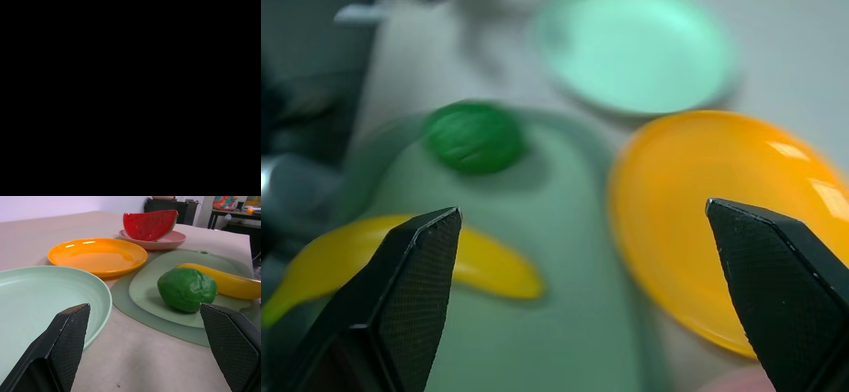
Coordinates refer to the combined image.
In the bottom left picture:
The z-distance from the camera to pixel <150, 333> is 17.5 cm.
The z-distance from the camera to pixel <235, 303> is 22.2 cm.
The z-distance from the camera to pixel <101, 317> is 17.4 cm.
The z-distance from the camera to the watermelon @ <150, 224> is 42.8 cm.
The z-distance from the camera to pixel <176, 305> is 18.7 cm.
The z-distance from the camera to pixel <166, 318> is 19.0 cm.
